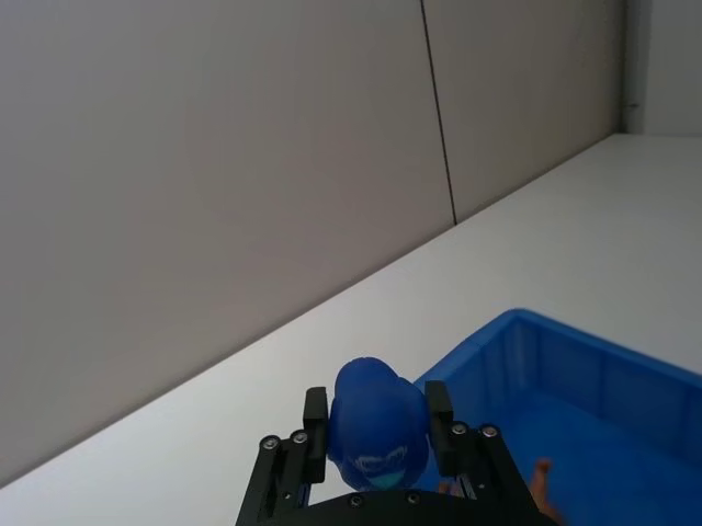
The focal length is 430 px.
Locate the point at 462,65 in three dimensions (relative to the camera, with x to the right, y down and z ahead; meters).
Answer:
(0.161, -0.287, 0.616)

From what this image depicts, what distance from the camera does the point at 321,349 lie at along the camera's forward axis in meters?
0.497

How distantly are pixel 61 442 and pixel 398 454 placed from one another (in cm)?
45.5

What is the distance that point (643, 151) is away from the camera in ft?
2.559

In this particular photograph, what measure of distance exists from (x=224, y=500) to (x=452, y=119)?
55.6 cm

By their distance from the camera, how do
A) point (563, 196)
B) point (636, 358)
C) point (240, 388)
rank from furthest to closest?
point (563, 196) → point (240, 388) → point (636, 358)

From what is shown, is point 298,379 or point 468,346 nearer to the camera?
point 468,346

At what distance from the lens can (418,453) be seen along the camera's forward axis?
0.519 ft

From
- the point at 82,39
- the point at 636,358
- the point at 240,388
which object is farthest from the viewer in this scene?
the point at 240,388

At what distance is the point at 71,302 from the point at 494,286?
459mm

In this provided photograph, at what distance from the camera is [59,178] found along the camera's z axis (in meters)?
0.385

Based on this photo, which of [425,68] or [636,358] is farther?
[425,68]

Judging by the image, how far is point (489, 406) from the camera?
1.190 feet

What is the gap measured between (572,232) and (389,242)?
249 millimetres

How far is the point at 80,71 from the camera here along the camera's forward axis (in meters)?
0.377

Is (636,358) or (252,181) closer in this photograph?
(636,358)

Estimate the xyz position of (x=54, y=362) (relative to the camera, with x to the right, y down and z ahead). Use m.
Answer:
(-0.296, 0.097, 0.427)

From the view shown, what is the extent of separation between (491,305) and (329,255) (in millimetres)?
214

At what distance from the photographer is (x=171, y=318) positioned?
18.97 inches

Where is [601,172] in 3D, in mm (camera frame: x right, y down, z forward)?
(433, -159, 737)

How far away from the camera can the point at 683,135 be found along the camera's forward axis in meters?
0.824

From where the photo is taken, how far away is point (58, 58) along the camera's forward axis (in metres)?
0.366

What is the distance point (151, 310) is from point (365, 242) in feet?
0.934
